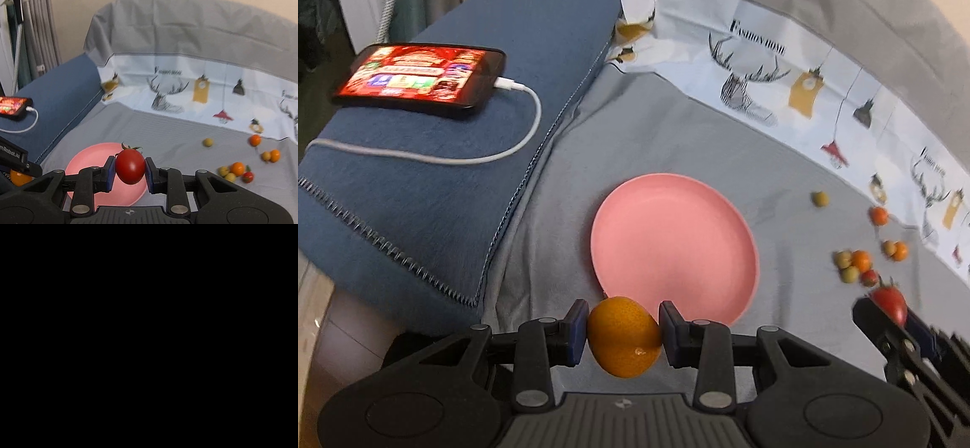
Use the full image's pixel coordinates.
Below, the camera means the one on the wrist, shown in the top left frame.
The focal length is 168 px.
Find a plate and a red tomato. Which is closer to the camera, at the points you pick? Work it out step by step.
Plate: pixel (92, 157), depth: about 42.9 cm
Red tomato: pixel (130, 166), depth: about 12.7 cm
Depths: 12.7 < 42.9
Closer to the camera: red tomato
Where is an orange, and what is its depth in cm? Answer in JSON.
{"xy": [19, 178], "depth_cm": 18.2}
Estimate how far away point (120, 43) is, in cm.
66.2
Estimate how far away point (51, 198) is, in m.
0.062
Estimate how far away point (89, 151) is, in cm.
43.4
